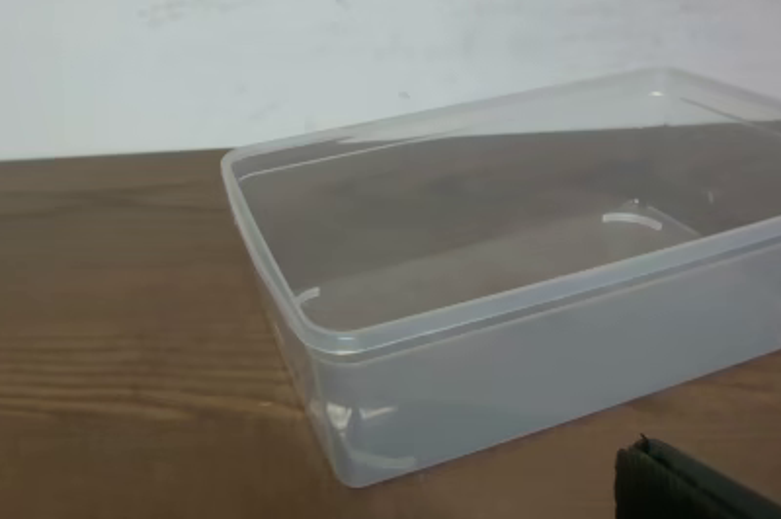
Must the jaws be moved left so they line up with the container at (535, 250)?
Nope.
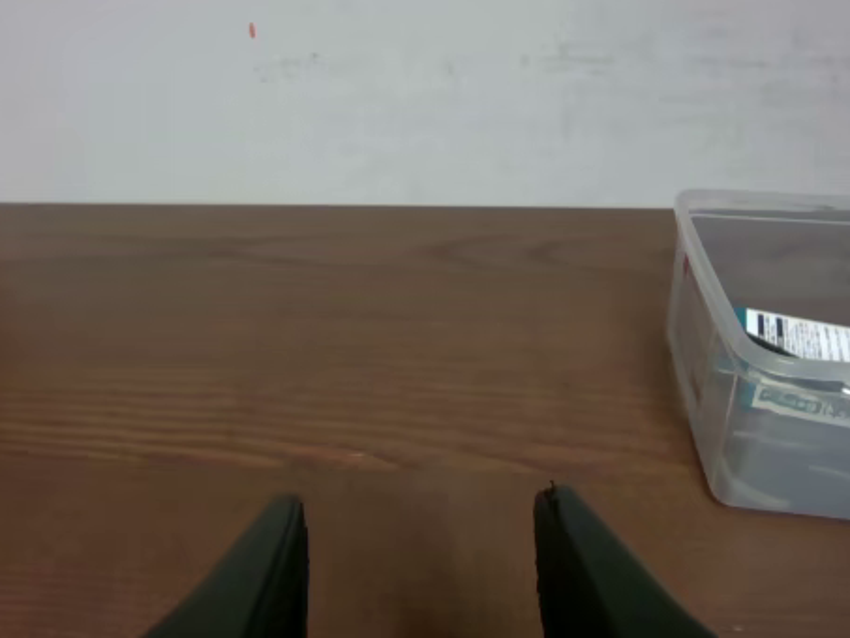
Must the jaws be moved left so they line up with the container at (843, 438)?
Nope.
